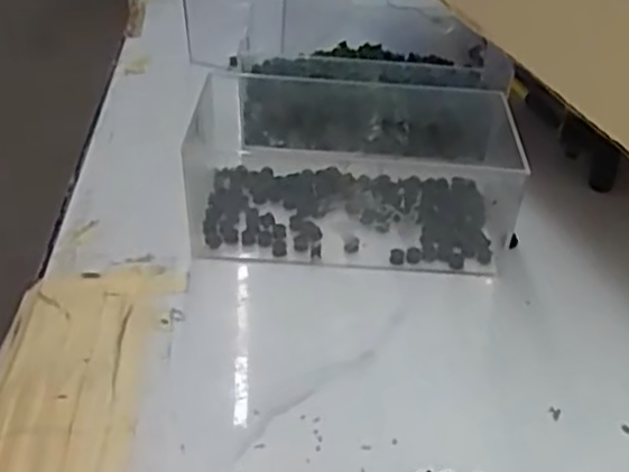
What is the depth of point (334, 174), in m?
0.440
